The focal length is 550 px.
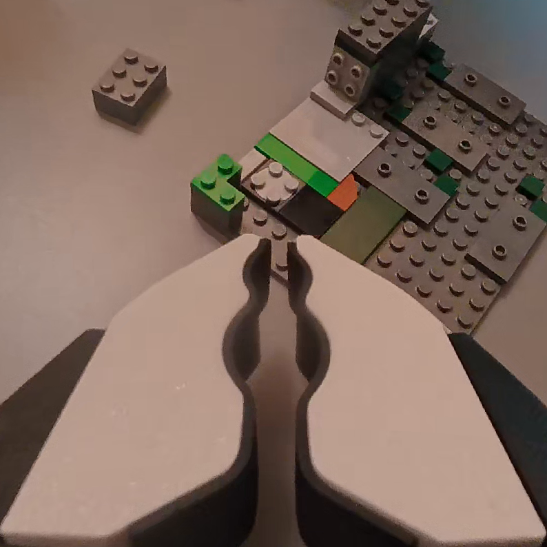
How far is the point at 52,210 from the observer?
18.0cm

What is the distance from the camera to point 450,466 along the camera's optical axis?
0.234ft

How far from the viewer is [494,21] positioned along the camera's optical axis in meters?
0.257

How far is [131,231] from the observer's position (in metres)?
0.181

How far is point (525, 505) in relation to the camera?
0.219 feet

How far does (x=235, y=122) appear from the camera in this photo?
0.208m

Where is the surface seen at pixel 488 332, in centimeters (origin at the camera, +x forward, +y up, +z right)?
(18.0, -1.9, 7.0)

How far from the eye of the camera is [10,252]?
17.2 centimetres

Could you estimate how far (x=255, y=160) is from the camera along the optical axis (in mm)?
193

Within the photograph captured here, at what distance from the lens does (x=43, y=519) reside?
0.212 feet

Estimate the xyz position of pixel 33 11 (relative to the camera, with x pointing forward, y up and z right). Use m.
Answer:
(0.219, 0.102, -0.094)
